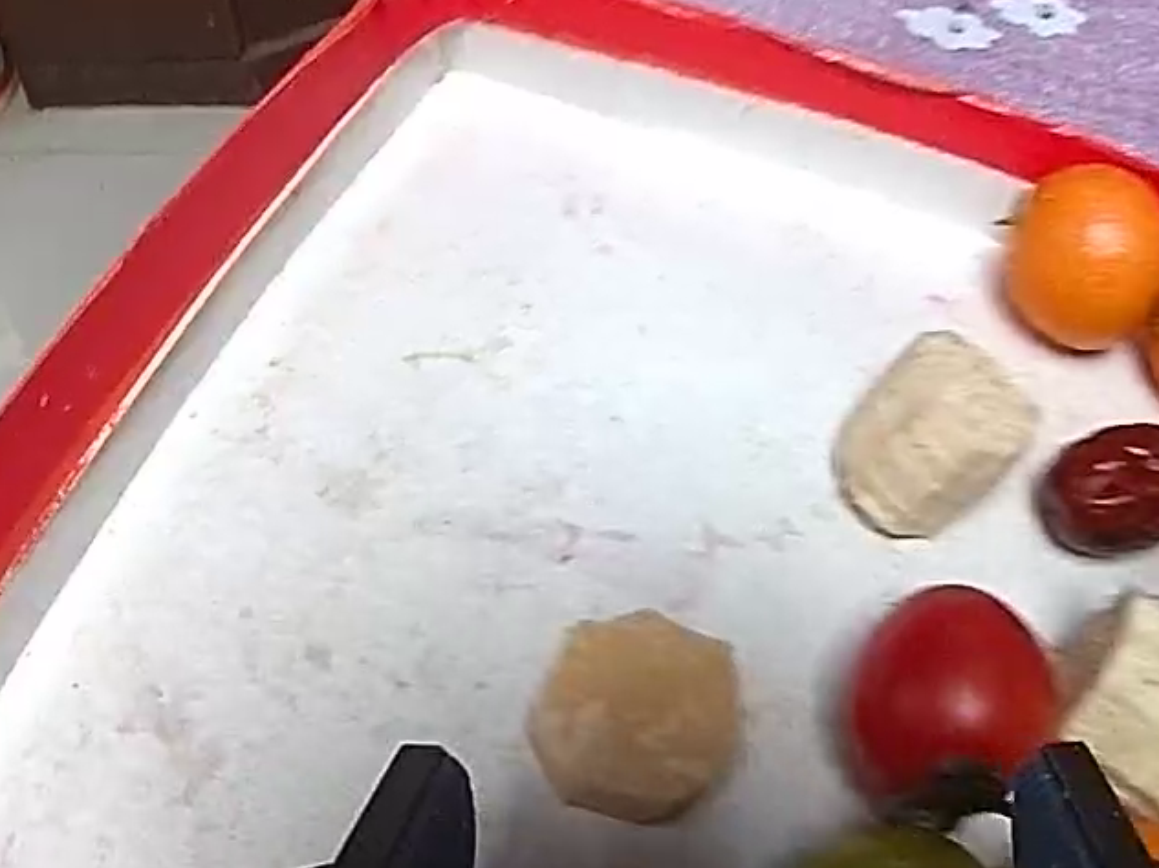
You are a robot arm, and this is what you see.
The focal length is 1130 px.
> Sweeping your gaze from the left side of the picture, which of the beige chunk or the red tomato at <949, 694> would you notice earlier?
The beige chunk
> If someone at the camera is told to take the leftmost of the two, which do they pick, the red tomato at <949, 694> or the beige chunk?
The beige chunk
